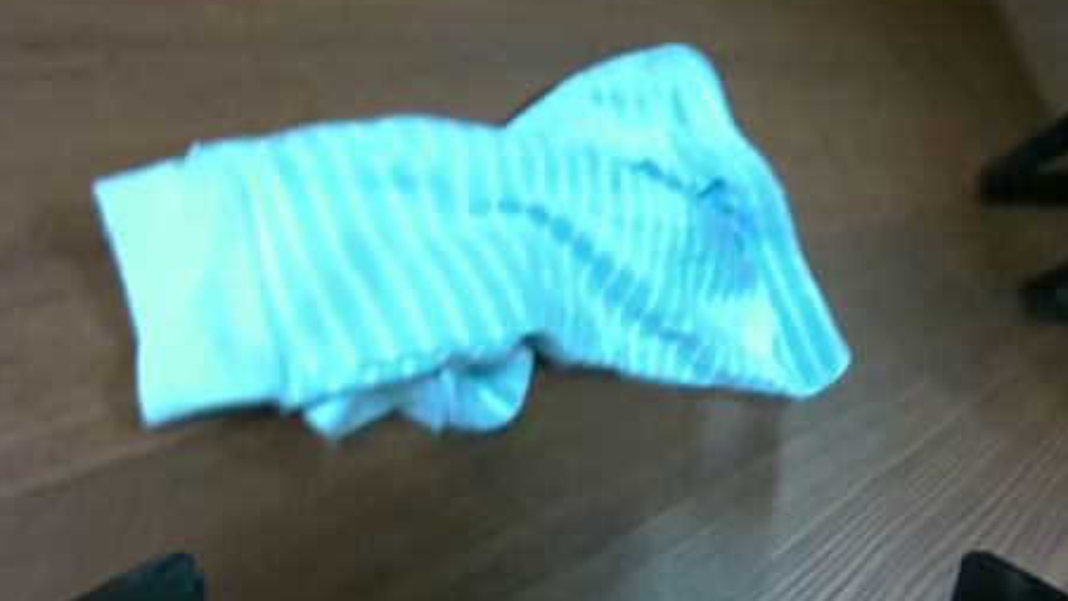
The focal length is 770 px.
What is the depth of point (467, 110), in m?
0.290
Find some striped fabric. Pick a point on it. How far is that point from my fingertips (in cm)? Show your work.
Where the fingertips would meet: pixel (576, 590), depth ~ 9.5 cm
Striped fabric: pixel (363, 259), depth ~ 20.8 cm
Forward = object depth - fingertip depth = 20.8 - 9.5 = 11.3 cm
Right of the fingertips ~ -5.9 cm
Down from the fingertips ~ -5.0 cm
Straight-line distance = sqrt(forward**2 + right**2 + down**2) = sqrt(11.3**2 + (-5.9)**2 + (-5.0)**2) = 13.7 cm
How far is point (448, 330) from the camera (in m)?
0.205
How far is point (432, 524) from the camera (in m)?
0.226
